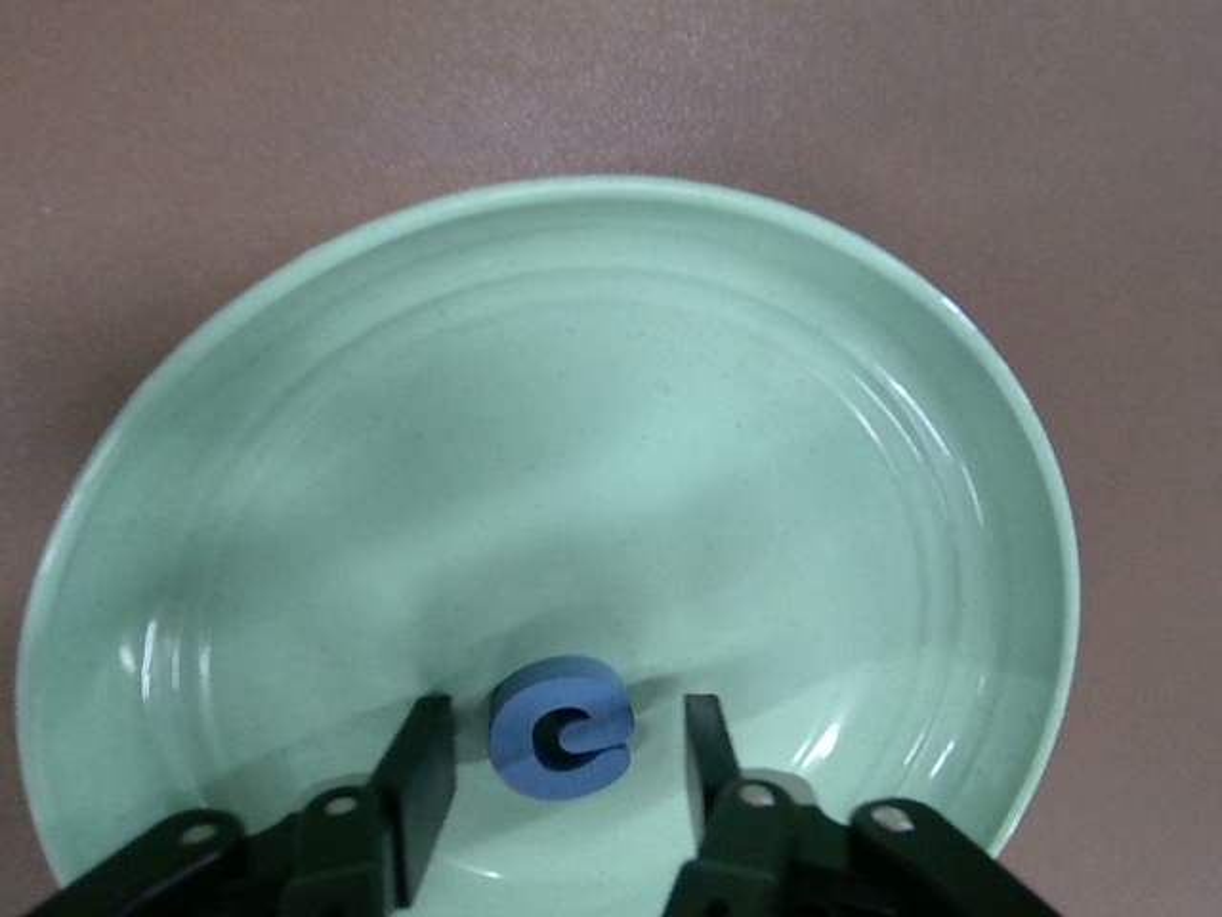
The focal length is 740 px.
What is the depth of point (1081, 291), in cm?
16.3
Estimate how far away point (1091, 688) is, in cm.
19.5
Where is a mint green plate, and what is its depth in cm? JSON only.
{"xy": [655, 428], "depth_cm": 14.9}
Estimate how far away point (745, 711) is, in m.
0.17
